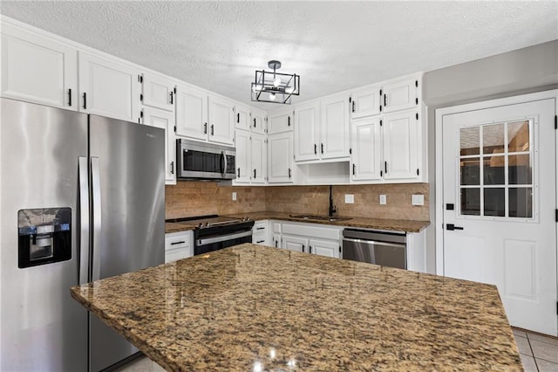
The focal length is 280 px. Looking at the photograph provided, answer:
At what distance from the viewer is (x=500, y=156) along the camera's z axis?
102 inches

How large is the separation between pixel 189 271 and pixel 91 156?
1.15 m

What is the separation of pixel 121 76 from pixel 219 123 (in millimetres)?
1149

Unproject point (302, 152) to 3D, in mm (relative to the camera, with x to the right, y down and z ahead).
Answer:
(311, -436, 3617)

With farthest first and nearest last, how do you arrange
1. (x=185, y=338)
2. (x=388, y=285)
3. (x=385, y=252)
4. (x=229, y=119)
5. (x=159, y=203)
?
1. (x=229, y=119)
2. (x=385, y=252)
3. (x=159, y=203)
4. (x=388, y=285)
5. (x=185, y=338)

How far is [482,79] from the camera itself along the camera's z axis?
2432 millimetres

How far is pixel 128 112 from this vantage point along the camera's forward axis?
8.01 feet

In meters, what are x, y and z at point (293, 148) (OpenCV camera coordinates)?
(0.19, -0.51, 3.71)

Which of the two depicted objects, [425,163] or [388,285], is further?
[425,163]

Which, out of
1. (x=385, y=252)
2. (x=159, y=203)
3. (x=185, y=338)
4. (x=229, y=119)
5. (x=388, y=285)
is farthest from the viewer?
(x=229, y=119)

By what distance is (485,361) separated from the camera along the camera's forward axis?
1.89ft

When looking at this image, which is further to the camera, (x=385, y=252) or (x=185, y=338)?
(x=385, y=252)

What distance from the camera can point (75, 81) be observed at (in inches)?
83.2

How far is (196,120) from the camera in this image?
306 centimetres

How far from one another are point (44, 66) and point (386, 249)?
312cm

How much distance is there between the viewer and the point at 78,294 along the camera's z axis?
0.98 m

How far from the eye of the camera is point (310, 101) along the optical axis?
3.52 meters

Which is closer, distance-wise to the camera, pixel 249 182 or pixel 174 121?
pixel 174 121

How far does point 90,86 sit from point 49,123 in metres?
0.70

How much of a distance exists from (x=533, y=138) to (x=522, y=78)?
0.55m

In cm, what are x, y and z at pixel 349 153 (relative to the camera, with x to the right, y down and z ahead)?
(81, -38, 323)

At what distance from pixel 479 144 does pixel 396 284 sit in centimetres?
234

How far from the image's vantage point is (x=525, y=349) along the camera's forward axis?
2203mm
